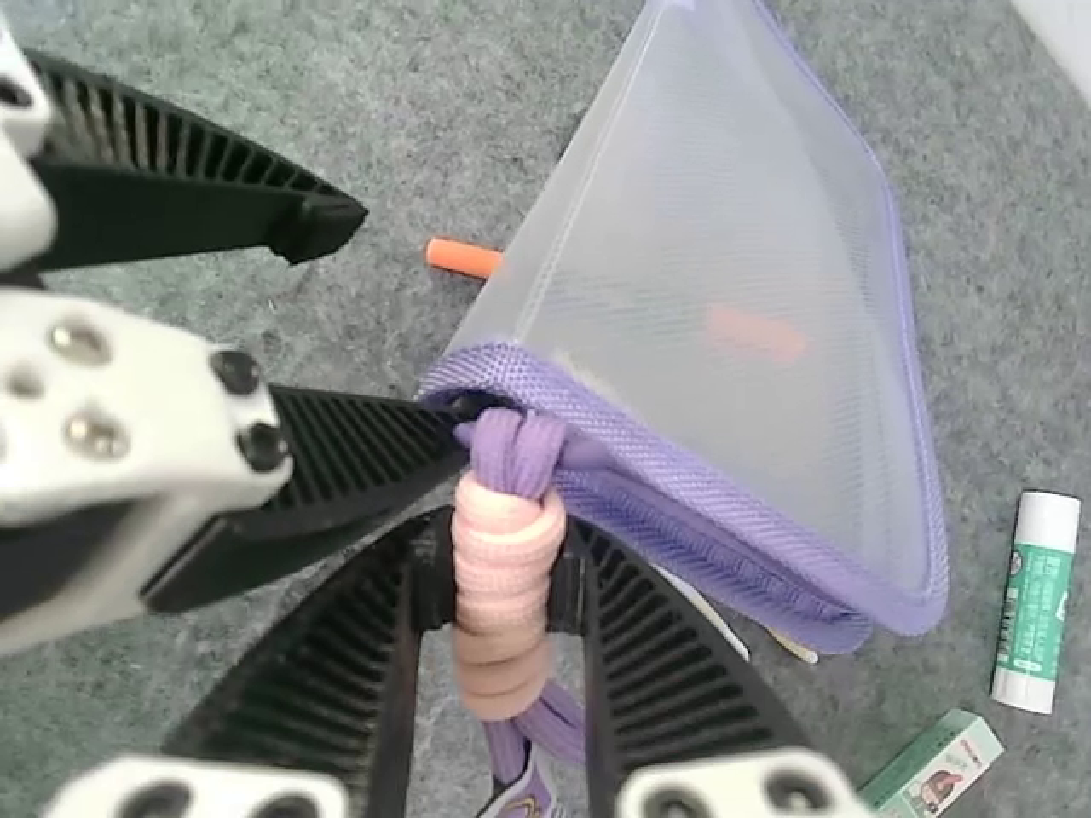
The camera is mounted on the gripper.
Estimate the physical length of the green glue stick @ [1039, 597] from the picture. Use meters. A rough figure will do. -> 0.08
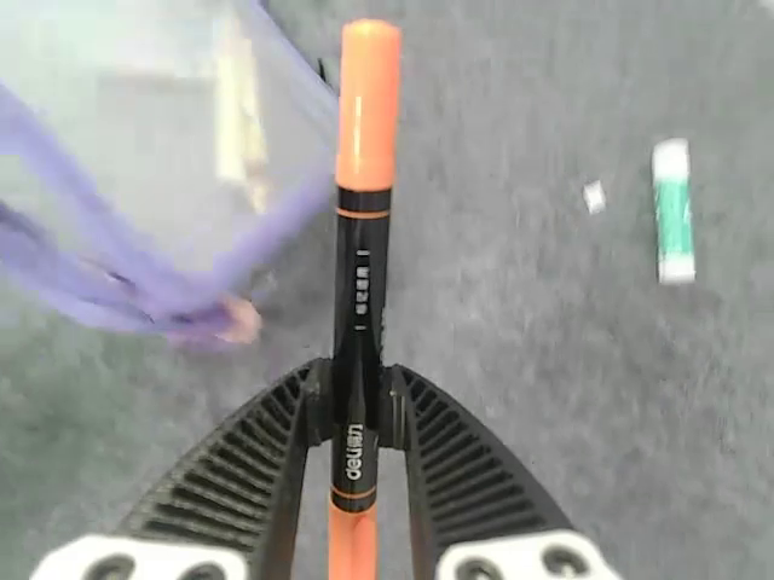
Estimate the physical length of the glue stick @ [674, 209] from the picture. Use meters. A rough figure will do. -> 0.09
